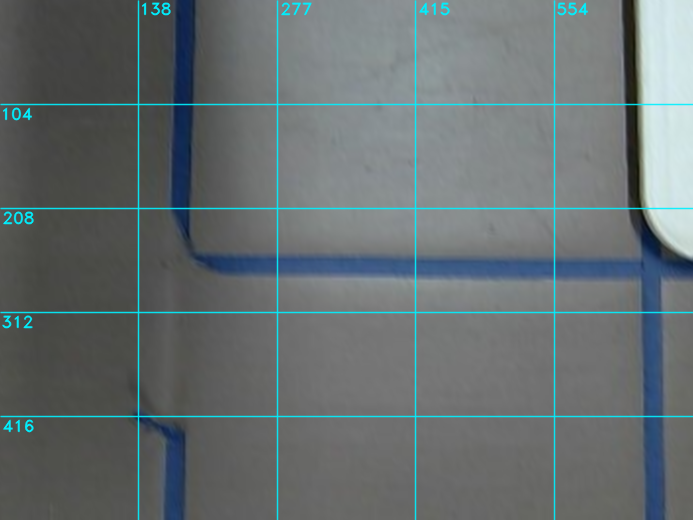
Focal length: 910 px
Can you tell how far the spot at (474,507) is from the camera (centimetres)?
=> Roughly 46.0cm
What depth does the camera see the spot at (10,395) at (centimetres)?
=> Roughly 44.0cm
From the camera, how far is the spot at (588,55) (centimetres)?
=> Roughly 49.4cm
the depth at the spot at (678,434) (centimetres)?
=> Roughly 47.6cm
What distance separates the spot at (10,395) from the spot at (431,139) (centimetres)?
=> Roughly 25.3cm
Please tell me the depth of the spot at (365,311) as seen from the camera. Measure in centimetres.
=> Roughly 46.5cm
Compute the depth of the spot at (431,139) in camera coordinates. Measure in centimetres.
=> Roughly 48.0cm
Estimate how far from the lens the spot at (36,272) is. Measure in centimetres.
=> Roughly 44.9cm
